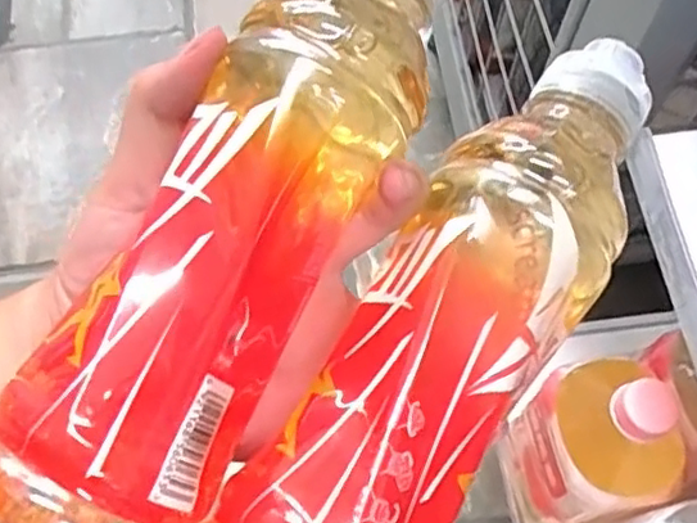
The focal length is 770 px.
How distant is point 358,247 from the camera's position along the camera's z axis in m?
0.274

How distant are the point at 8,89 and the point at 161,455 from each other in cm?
86.7

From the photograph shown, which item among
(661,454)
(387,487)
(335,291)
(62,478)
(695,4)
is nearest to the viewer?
(62,478)

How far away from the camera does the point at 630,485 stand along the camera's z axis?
448mm

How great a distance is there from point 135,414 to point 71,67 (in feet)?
2.657

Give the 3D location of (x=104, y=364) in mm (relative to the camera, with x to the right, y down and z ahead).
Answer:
(-66, 28, 205)

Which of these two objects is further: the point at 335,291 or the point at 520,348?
the point at 335,291

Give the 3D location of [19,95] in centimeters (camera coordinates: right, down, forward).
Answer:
(-41.3, -20.8, 93.7)

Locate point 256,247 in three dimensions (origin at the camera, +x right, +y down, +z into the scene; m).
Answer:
(-0.026, -0.004, 0.217)

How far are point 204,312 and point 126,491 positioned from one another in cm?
5.1

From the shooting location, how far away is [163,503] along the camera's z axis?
0.202 metres

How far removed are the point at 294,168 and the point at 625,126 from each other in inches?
5.26

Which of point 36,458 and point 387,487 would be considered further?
point 387,487

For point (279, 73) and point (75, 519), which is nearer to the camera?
point (75, 519)

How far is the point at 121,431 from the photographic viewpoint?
0.203 metres

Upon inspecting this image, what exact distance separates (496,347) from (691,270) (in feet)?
0.513

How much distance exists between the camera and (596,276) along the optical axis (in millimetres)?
259

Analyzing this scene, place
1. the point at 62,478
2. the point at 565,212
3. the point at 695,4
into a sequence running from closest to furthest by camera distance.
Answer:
the point at 62,478 → the point at 565,212 → the point at 695,4

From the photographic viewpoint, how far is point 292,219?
22.2cm

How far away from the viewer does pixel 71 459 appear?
195 millimetres

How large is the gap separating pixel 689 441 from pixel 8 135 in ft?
2.505

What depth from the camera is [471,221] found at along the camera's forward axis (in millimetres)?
245

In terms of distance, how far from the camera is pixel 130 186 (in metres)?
0.249
